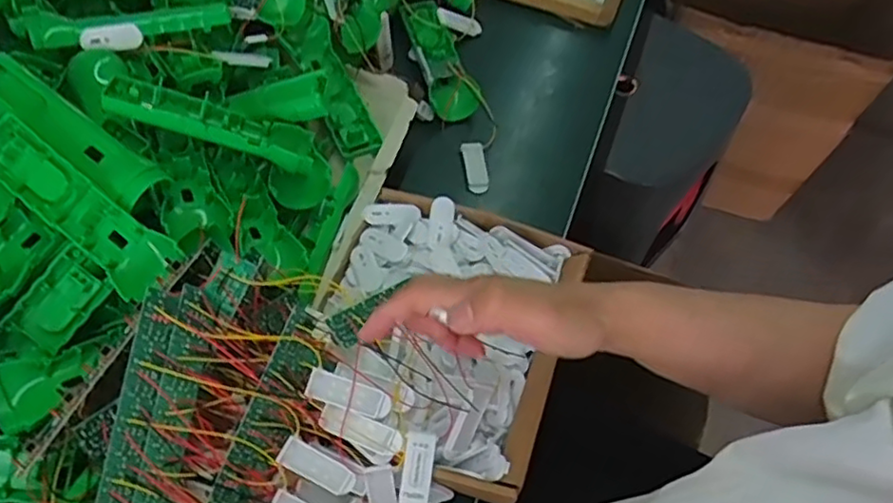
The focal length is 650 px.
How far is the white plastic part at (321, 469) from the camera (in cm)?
45.3
